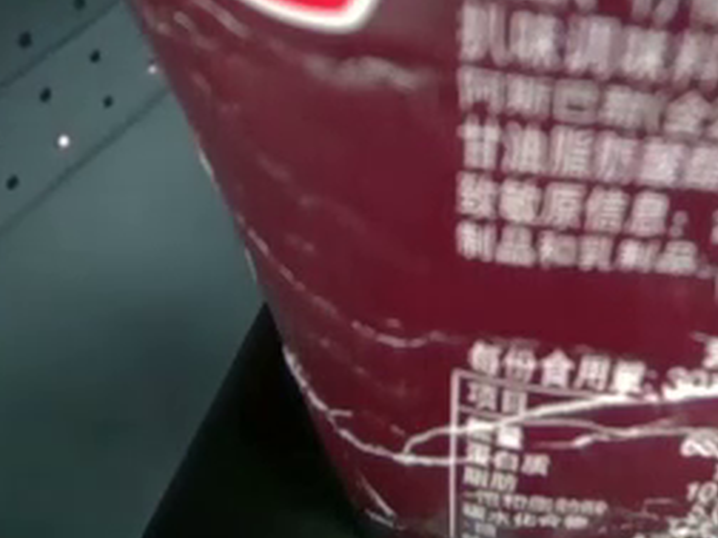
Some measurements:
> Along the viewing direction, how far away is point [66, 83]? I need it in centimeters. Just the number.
35.2
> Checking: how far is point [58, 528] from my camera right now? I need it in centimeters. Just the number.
37.4
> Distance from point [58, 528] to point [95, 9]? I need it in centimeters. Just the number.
19.6
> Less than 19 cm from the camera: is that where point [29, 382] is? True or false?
False.
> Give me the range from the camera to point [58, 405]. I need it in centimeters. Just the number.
38.4
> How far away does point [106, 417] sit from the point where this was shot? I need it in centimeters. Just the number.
38.7
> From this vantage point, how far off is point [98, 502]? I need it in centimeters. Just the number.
37.8
